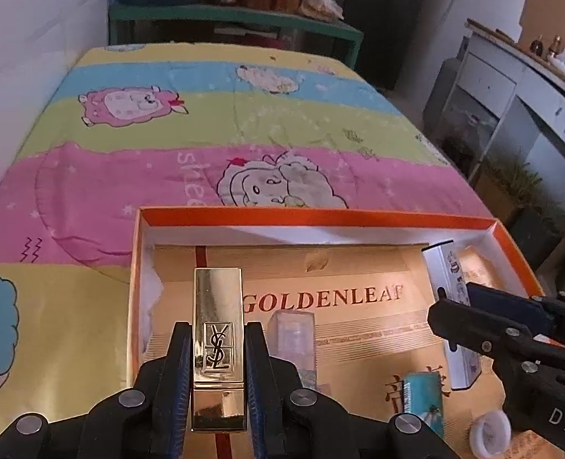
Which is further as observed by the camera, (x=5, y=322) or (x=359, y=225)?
(x=359, y=225)

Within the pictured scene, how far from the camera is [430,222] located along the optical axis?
24.6 centimetres

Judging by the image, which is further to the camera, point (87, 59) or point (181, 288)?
point (87, 59)

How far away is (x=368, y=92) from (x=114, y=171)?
1.435 feet

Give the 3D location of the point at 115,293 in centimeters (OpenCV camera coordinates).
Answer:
(-9.1, 3.5, 16.8)

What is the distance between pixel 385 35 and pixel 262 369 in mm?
2376

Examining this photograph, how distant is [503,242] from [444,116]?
145.0cm

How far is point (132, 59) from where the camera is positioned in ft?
1.431

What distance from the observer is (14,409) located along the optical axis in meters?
0.105

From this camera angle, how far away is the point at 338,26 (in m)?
0.982

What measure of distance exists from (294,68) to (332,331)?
466 millimetres

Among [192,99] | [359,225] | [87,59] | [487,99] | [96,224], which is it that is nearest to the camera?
[96,224]

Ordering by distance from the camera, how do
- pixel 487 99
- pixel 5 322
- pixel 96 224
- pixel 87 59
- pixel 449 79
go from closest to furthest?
1. pixel 5 322
2. pixel 96 224
3. pixel 87 59
4. pixel 487 99
5. pixel 449 79

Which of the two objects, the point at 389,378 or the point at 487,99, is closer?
the point at 389,378

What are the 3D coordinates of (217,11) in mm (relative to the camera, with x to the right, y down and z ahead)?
(-160, -645, 840)

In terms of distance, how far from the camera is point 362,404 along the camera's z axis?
0.509 ft

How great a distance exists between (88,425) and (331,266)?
0.181 m

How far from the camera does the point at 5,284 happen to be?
14.7 centimetres

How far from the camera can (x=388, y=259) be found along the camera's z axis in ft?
0.785

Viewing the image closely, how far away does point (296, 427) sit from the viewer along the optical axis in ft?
0.225

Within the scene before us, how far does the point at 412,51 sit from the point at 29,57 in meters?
2.438

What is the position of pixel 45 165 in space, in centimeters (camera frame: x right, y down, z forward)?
(-19.1, -5.5, 22.6)

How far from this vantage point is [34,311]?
144 millimetres
